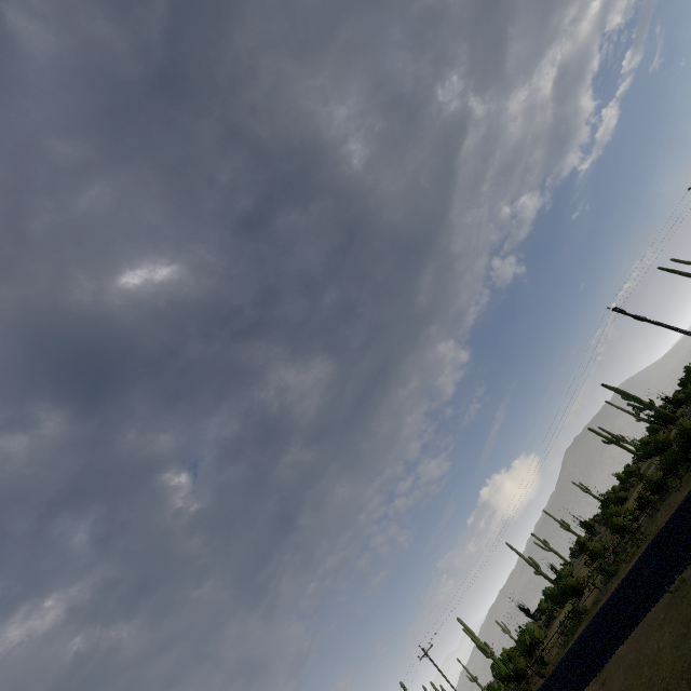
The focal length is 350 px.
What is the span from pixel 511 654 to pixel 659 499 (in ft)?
141

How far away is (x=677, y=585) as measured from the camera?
13234mm

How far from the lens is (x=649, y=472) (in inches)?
1544

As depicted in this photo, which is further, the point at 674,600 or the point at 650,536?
the point at 650,536

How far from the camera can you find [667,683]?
10109mm

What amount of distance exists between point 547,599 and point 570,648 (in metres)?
41.9

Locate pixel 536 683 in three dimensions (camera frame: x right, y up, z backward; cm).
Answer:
(1531, -2720, -2777)

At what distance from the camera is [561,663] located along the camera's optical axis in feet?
76.3

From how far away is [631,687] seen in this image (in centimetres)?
1206

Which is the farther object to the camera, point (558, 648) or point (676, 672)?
point (558, 648)

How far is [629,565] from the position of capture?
73.0 ft

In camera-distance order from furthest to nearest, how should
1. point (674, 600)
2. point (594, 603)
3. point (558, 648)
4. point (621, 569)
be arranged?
1. point (558, 648)
2. point (594, 603)
3. point (621, 569)
4. point (674, 600)

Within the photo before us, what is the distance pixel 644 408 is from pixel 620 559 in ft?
89.6

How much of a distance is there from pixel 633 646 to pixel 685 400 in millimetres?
41290

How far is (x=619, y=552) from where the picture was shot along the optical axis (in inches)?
1014

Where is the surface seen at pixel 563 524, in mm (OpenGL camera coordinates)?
(46046, -37819, -73125)

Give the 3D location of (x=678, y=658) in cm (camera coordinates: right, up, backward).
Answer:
(1002, -940, -1039)

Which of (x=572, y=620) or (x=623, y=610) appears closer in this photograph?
(x=623, y=610)

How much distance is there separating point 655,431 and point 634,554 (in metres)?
44.4

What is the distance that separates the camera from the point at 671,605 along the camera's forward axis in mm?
12812

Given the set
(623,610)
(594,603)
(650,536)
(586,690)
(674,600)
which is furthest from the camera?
(594,603)

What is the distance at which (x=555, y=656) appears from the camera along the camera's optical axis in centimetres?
2677

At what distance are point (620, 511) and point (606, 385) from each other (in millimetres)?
16845
